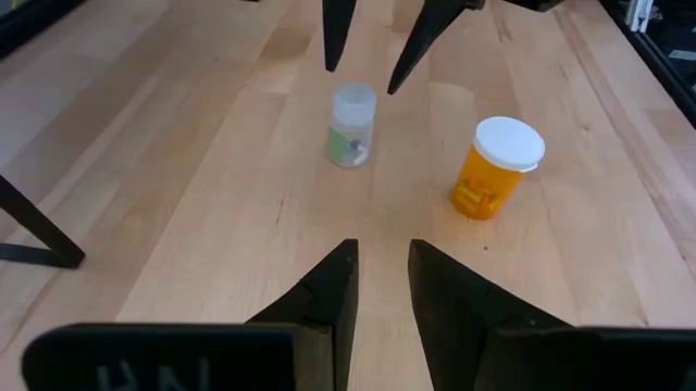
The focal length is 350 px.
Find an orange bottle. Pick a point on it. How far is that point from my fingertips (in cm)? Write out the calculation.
Where the fingertips would meet: pixel (383, 260), depth ≈ 11.0 cm
Orange bottle: pixel (506, 151), depth ≈ 21.9 cm
Ahead = object depth - fingertip depth = 21.9 - 11.0 = 10.9 cm
Right of the fingertips ≈ 8.7 cm
Down from the fingertips ≈ -4.9 cm
Straight-line distance = √(ahead² + right² + down²) = √(10.9² + 8.7² + (-4.9)²) = 14.8 cm
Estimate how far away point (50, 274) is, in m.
0.213
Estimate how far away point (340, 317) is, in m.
0.070
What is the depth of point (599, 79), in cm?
39.5
